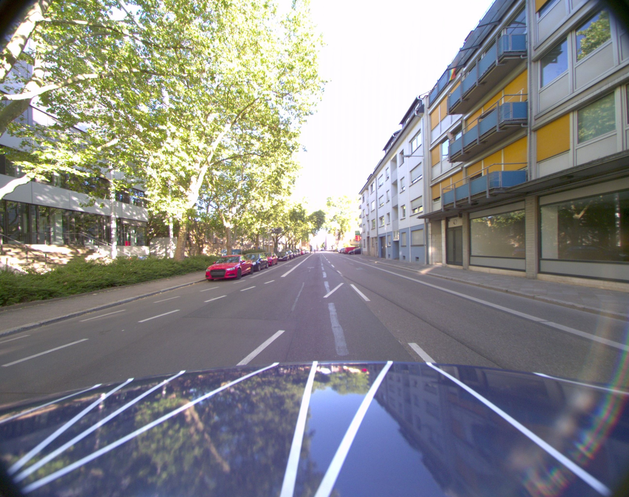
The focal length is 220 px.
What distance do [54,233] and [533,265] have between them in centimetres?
2919

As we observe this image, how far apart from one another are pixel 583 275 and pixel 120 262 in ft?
65.5

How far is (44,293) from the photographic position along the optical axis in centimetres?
700

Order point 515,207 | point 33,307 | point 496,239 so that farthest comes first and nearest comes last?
point 496,239
point 515,207
point 33,307

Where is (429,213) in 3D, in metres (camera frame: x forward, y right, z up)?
(17.11, 8.81, 2.86)

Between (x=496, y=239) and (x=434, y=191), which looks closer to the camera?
(x=496, y=239)

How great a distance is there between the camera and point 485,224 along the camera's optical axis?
12753 mm

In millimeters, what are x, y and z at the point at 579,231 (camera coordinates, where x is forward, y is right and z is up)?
(12722, 15165, 1104)

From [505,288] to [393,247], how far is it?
18.1 metres

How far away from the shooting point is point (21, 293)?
21.2ft

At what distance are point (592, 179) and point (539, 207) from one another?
190 centimetres

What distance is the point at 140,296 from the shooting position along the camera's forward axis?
866 centimetres

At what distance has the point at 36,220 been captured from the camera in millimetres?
17785

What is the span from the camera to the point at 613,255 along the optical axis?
41.7ft

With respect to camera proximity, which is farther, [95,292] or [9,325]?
[95,292]

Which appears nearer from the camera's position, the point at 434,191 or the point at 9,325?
the point at 9,325

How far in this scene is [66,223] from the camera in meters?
22.6

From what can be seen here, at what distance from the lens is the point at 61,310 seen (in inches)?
263

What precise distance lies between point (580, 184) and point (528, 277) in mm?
3815

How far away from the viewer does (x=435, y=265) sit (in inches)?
653

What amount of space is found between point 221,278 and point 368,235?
3203 centimetres

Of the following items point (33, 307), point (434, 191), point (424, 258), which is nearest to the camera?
point (33, 307)

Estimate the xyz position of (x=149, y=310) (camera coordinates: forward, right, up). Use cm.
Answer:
(685, -516, -185)
